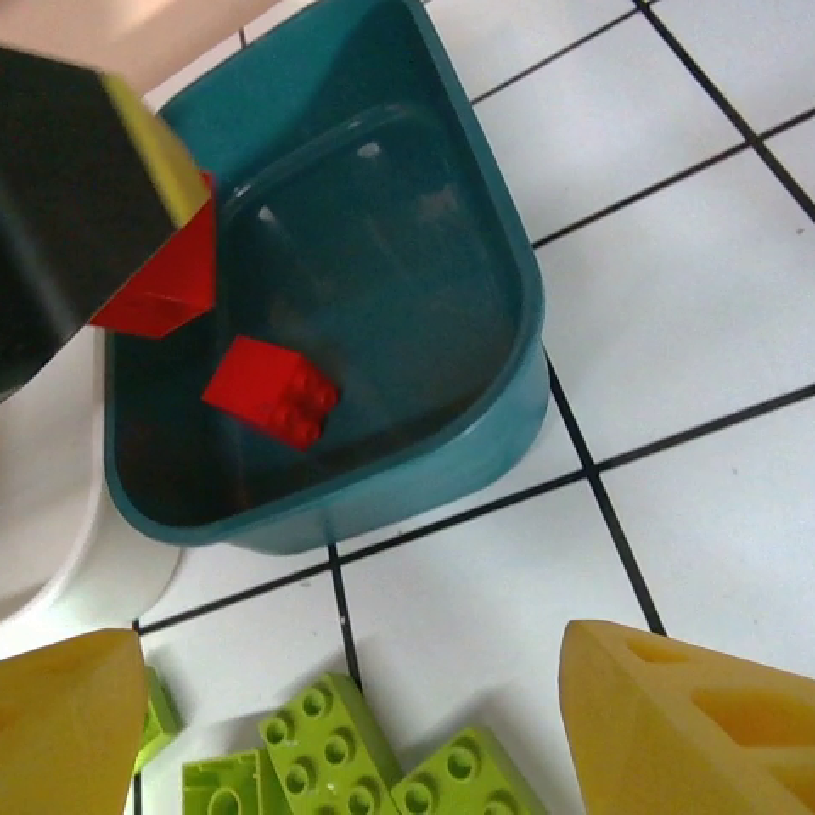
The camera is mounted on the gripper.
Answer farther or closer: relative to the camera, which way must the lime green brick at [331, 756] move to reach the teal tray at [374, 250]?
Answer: farther
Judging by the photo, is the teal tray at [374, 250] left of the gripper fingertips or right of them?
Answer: right
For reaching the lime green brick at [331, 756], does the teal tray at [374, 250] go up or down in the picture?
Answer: down
